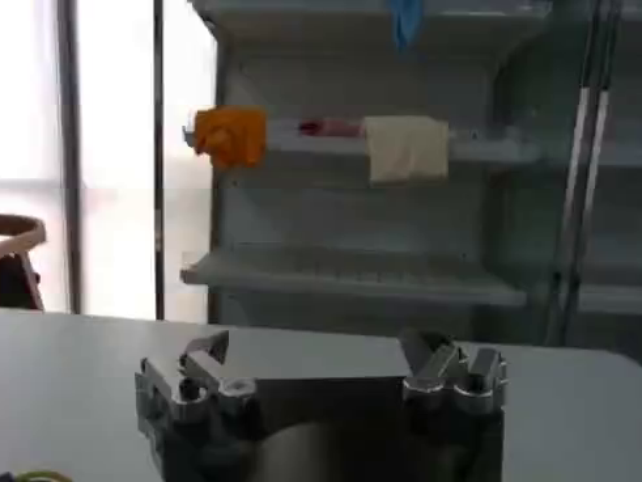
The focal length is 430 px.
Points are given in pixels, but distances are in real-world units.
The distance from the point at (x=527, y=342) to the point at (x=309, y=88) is 1.02 meters.
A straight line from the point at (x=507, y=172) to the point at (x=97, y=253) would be 1.62 meters long.
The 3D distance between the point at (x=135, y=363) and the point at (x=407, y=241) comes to 1.13 meters.
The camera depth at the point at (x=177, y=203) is 1.74 meters.
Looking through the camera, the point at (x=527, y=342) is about 1.13 meters away.
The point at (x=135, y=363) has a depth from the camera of 0.48 meters.
